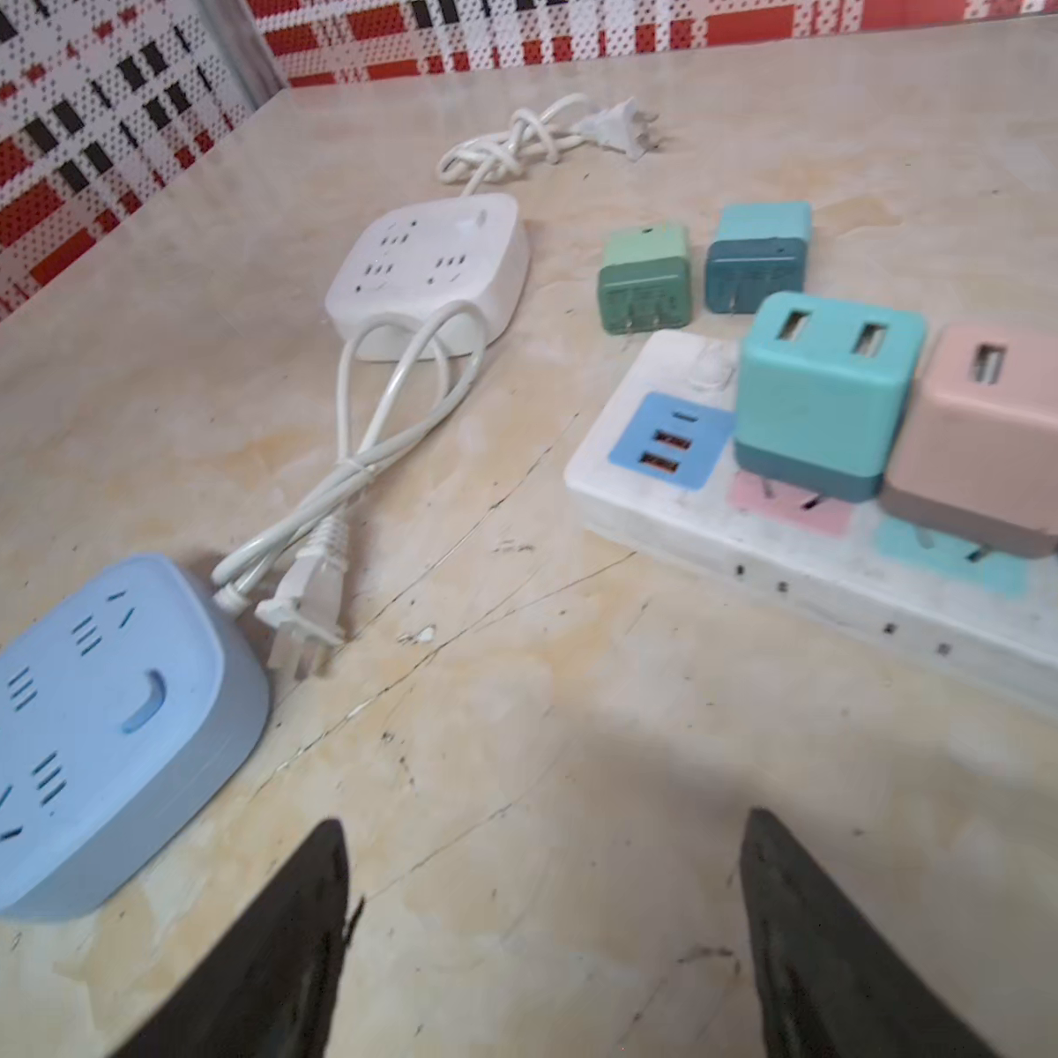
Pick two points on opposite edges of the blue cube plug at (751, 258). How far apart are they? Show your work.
Real span ≈ 4.1 cm
Edge pixels: (706, 258), (808, 258)
Apparent span = 808 - 706 = 102 px
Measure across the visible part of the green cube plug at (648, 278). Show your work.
Real span ≈ 4.1 cm
Edge pixels: (597, 285), (692, 273)
Apparent span = sqrt((692 - 597)^2 + (285 - 273)^2) = 96 px
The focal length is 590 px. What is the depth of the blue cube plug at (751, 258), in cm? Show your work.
Distance from the camera = focal length * real span / apparent span = 590 * 4.1 / 102 = 23.7 cm
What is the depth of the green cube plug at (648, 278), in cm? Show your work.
Distance from the camera = focal length * real span / apparent span = 590 * 4.1 / 96 = 25.2 cm
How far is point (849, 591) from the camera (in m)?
0.16
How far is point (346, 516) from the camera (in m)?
0.26
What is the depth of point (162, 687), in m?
0.20
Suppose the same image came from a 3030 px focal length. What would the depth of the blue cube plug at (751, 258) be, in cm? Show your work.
Distance from the camera = focal length * real span / apparent span = 3030 * 4.1 / 102 = 121.8 cm
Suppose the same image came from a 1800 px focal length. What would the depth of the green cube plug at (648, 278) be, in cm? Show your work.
Distance from the camera = focal length * real span / apparent span = 1800 * 4.1 / 96 = 76.9 cm
